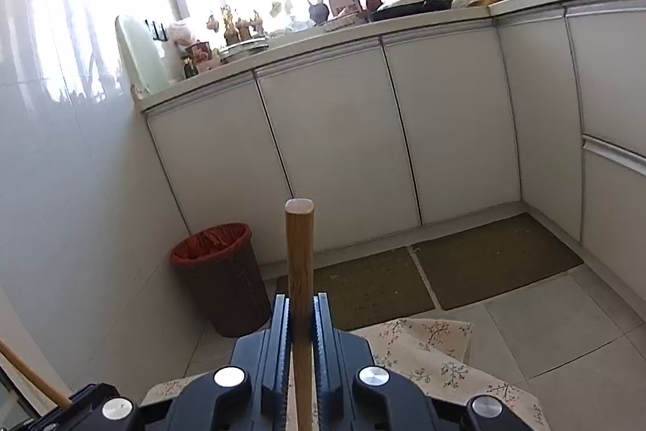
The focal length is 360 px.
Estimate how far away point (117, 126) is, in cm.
94.2
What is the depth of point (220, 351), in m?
1.04
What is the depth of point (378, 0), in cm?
137.5
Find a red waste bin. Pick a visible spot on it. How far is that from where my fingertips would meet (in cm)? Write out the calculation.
Where the fingertips would meet: pixel (305, 318), depth ~ 12.9 cm
Red waste bin: pixel (215, 263), depth ~ 97.6 cm
Forward = object depth - fingertip depth = 97.6 - 12.9 = 84.7 cm
Right of the fingertips ~ -24.2 cm
Down from the fingertips ~ 8.9 cm
Straight-line distance = sqrt(forward**2 + right**2 + down**2) = sqrt(84.7**2 + (-24.2)**2 + 8.9**2) = 88.5 cm
